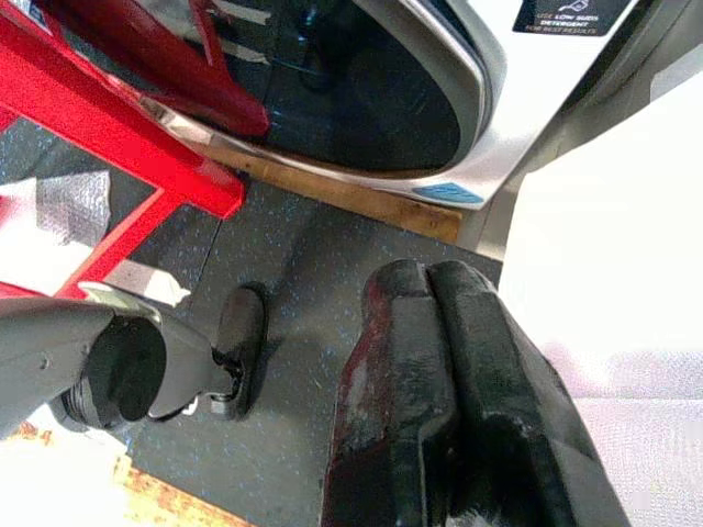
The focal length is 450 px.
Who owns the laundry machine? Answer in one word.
Unknown
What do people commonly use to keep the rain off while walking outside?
An umbrella
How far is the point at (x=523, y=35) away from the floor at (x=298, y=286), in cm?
about 48.2cm
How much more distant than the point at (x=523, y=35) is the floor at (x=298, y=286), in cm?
about 41.2cm
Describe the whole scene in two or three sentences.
The camera looks down past a dark gripper at a dark, blue-speckled floor in front of a white front-loading laundry machine with a round dark door. A red frame stands on the left, near a grey robotic-looking limb with a dark foot. A bright white surface fills much of the right side.
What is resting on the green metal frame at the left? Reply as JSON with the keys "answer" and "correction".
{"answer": null, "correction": "There is no green frame at the left; the frame there is red."}
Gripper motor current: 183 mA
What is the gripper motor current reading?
183 mA
